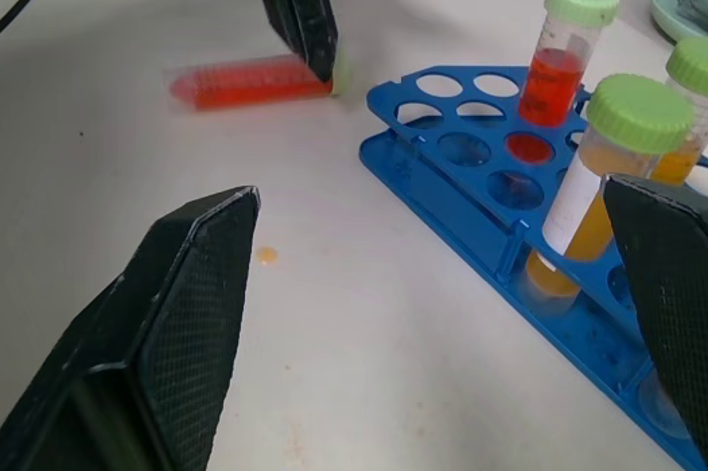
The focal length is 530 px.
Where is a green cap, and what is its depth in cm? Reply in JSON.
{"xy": [634, 111], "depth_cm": 18.1}
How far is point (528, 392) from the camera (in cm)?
22.6
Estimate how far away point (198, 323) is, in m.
0.07
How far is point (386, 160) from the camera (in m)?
0.32
